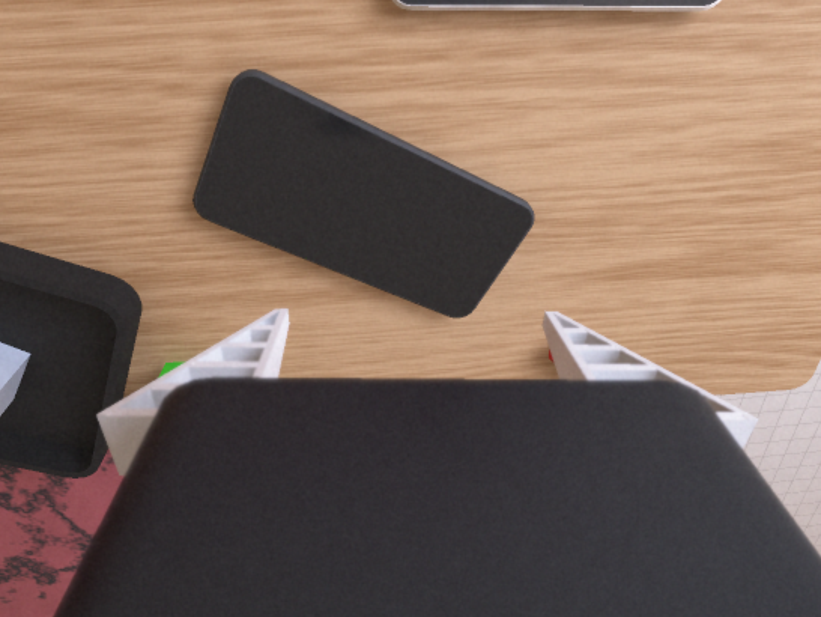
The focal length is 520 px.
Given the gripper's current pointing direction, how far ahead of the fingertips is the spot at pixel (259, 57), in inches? ~4.7 inches
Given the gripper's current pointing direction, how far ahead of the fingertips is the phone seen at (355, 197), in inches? ~4.5 inches
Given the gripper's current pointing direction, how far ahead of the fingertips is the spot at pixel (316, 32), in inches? ~4.8 inches
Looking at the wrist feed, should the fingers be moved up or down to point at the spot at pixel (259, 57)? Up
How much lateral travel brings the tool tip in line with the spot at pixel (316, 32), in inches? Left 1.5 inches
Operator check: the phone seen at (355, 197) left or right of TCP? Left
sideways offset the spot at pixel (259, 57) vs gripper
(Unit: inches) Left 2.5 inches
